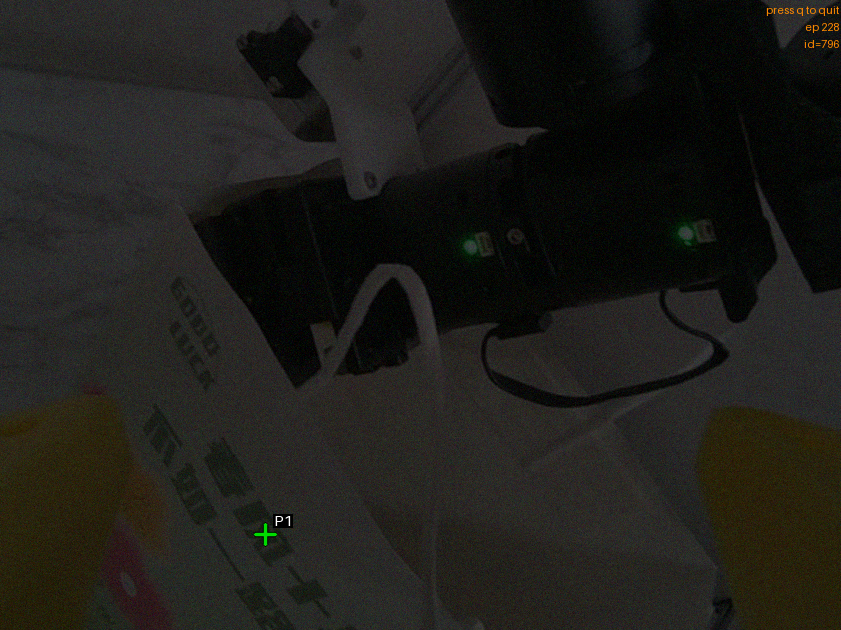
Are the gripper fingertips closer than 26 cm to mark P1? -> Yep.
